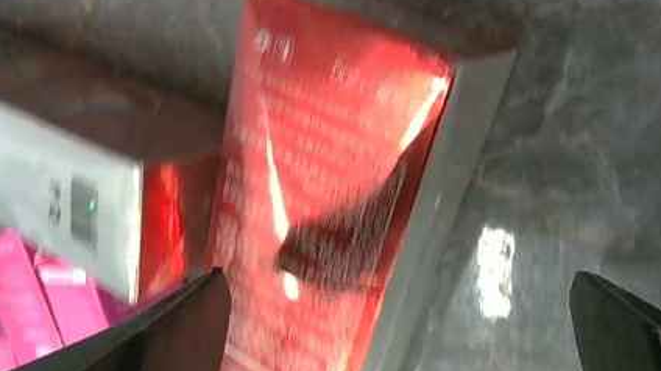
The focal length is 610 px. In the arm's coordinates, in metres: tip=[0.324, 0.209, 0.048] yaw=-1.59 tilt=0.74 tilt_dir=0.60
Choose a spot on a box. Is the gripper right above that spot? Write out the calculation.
Box: pixel (364, 108)
Going straight down, the gripper lands at: (402, 286)
Error right in the picture ~ -0.004 m
Error up in the picture ~ 0.045 m
Picture right, in the arm's axes = (cos(yaw), sin(yaw)) = (cos(-1.59), sin(-1.59)) = (-0.019, -1.000)
Picture up, in the arm's axes = (-sin(yaw), cos(yaw)) = (1.000, -0.019)
Move = error right * picture right + error up * picture up = -0.004 * (-0.019, -1.000) + 0.045 * (1.000, -0.019) = (0.045, 0.003) m
Goal = tip + move = (0.324, 0.209) + (0.045, 0.003) = (0.369, 0.212) m
Length of the move = sqrt(0.045**2 + 0.003**2) = 0.045 m
Lined up (within 0.02 m)? 0.045 >= 0.02, so no
